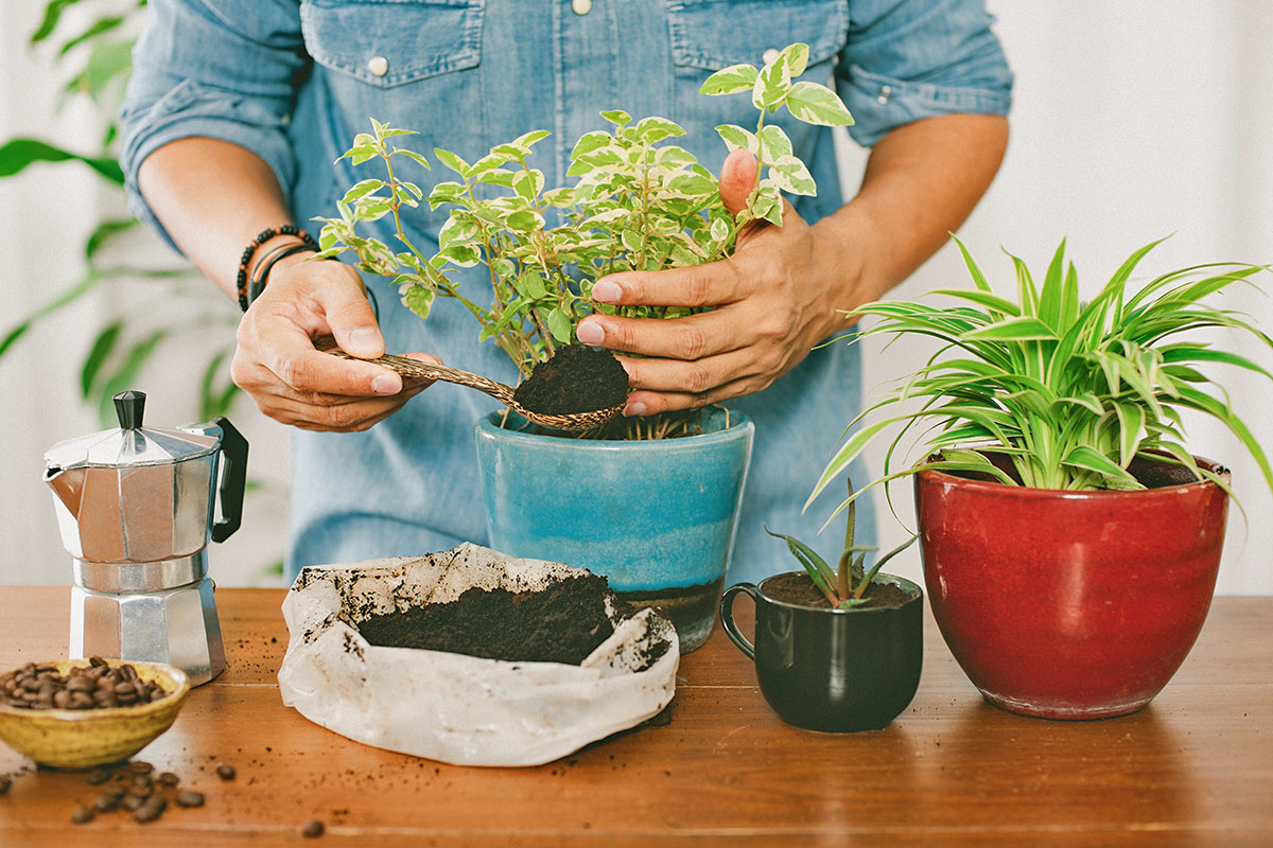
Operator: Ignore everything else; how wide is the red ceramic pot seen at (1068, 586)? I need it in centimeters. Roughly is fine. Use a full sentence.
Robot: The width of the red ceramic pot seen at (1068, 586) is 16 centimeters.
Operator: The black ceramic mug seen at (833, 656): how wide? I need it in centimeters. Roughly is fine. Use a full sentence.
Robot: To grasp the black ceramic mug seen at (833, 656), the gripper must open about 9 centimeters.
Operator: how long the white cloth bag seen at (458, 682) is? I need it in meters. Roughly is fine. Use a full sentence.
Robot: At its longest, the white cloth bag seen at (458, 682) measures roughly 0.21 meters.
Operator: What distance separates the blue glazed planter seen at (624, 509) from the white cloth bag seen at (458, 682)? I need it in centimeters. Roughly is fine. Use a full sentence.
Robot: The estimated distance from the white cloth bag seen at (458, 682) to the blue glazed planter seen at (624, 509) is 17 centimeters.
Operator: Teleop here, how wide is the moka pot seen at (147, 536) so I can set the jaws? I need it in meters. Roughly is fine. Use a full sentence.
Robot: Width-wise, the moka pot seen at (147, 536) comes in at 0.11 meters.
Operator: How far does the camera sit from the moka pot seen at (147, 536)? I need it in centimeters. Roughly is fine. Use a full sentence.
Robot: The camera is separated from the moka pot seen at (147, 536) by 84 centimeters.
